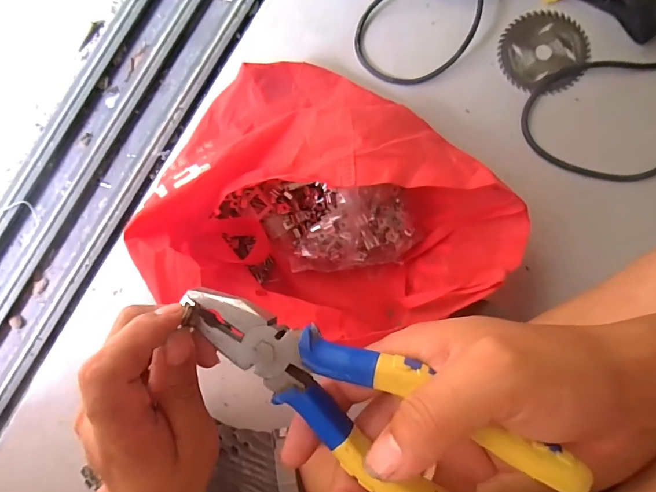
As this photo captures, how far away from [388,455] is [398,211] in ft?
1.08

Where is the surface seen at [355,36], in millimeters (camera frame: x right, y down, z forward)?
(34, -263, 525)

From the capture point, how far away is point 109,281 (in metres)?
0.53

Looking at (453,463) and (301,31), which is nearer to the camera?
(453,463)

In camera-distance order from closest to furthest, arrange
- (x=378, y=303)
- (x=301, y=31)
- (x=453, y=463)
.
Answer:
(x=453, y=463)
(x=378, y=303)
(x=301, y=31)

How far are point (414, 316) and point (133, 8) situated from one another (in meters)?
0.55

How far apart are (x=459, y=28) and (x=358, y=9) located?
0.415ft

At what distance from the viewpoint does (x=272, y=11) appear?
0.54 meters

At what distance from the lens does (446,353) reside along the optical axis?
0.593 ft

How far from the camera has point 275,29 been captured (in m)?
0.54

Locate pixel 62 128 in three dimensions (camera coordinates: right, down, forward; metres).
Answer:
(-0.357, -0.157, 0.551)

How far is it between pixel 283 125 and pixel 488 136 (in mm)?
250

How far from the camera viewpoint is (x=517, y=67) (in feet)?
1.66

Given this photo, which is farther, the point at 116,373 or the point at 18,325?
the point at 18,325

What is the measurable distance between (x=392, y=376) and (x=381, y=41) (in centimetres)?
46.9

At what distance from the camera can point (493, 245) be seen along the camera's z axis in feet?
1.45

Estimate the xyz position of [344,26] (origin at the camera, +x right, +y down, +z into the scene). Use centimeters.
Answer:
(2.1, -27.7, 52.7)

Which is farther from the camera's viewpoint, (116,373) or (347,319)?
(347,319)

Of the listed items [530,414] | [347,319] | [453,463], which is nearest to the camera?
[530,414]

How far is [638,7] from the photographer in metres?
0.46

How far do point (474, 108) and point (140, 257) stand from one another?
40.6cm

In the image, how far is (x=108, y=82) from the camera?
55.8 cm

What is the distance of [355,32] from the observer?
20.62 inches
